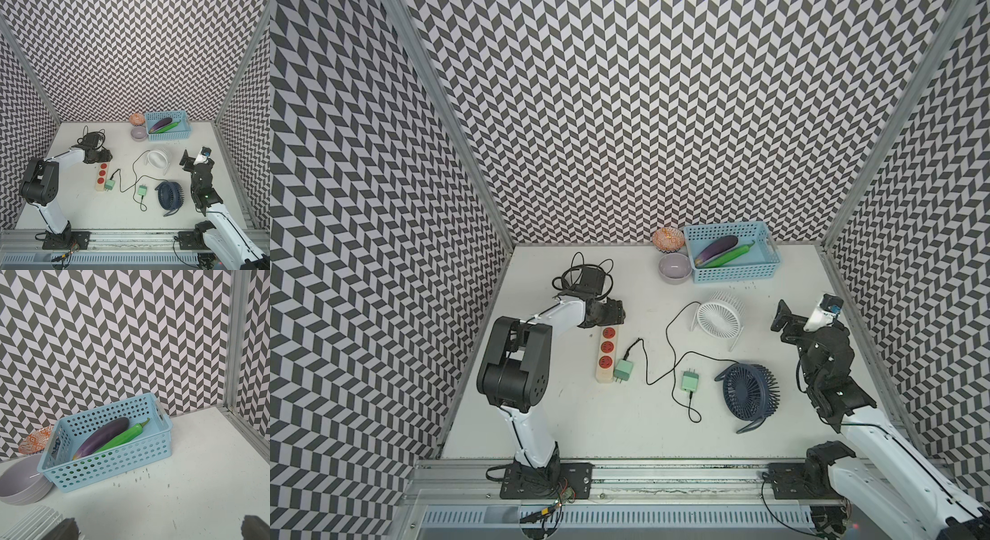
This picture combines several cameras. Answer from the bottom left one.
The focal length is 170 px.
How far must I translate sideways so my jaws align with the green pepper at (124,436)? Answer: 2.4 inches left
would 20 inches of forward travel leave the gripper short of the green pepper at (124,436)
Yes or no? Answer: no
